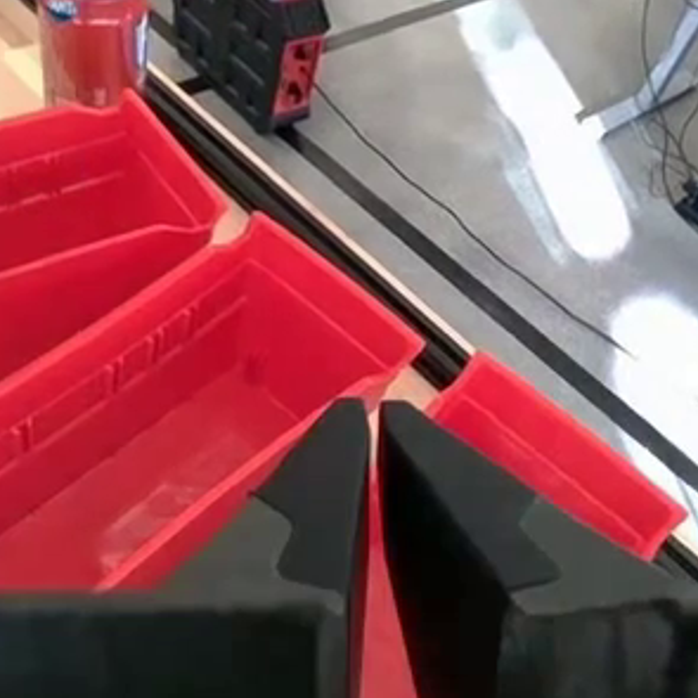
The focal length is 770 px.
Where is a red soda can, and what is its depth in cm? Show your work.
Pixel: (95, 24)
Endpoints: (41, 27), (147, 27)
Apparent size = 147 − 41 = 106 px
True size ≈ 6.2 cm
Depth = focal length × true size / apparent size = 770 × 6.2 / 106 = 45.0 cm
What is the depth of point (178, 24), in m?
2.281
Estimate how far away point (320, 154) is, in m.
2.180
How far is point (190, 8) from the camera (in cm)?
220.2
